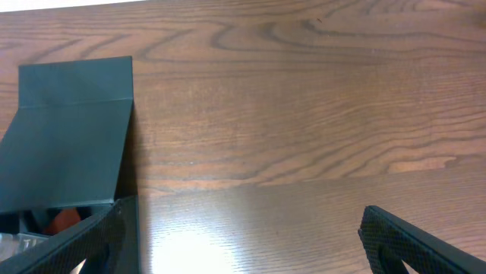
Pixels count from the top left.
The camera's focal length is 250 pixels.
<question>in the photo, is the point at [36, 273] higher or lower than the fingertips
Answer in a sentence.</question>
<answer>In the photo, the point at [36, 273] appears lower than the fingertips.</answer>
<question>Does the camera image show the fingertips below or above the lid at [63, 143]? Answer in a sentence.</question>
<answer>In the camera image, the fingertips are below the lid at [63, 143].</answer>
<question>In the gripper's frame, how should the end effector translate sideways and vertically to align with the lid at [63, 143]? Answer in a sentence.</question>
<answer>The sideways and vertical offset from the gripper's axis to the lid at [63, 143] is 282 mm to the left and 100 mm down.</answer>
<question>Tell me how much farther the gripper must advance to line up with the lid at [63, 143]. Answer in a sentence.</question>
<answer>To be level with the lid at [63, 143], the gripper must still advance 272 mm.</answer>
